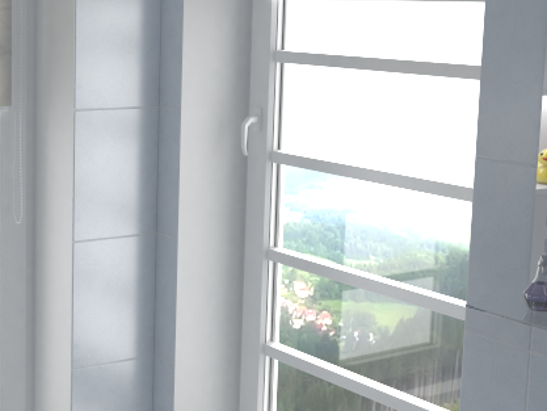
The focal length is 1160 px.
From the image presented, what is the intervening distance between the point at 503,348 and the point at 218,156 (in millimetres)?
1087

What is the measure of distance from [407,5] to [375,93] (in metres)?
0.22

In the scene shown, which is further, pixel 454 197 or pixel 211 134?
pixel 211 134

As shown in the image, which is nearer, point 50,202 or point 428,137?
point 428,137

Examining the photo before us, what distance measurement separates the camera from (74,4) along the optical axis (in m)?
2.80

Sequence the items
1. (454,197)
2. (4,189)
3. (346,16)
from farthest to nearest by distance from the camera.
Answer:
(4,189) > (346,16) > (454,197)

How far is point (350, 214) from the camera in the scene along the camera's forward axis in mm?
2775

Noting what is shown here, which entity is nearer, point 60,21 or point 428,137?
point 428,137

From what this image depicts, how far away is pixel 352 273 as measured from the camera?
2.78 meters

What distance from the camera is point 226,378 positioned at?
3.15m

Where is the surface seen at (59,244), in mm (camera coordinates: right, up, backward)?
(-547, -101, -2948)

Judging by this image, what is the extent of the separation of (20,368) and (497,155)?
1.51 m

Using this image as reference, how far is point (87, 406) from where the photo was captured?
9.85 ft

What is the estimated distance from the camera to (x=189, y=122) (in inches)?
116

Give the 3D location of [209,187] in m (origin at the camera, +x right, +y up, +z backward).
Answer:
(-0.17, 0.05, -3.02)

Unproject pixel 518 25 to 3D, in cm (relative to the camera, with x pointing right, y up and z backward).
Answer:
(43, 32, -209)

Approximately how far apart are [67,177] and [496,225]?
3.87ft

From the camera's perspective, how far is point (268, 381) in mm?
3075

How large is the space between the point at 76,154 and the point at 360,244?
0.73m

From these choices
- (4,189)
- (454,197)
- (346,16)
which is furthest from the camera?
(4,189)

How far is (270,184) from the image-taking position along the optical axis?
9.83 ft

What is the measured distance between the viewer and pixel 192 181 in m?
2.98

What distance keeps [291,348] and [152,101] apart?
725 mm
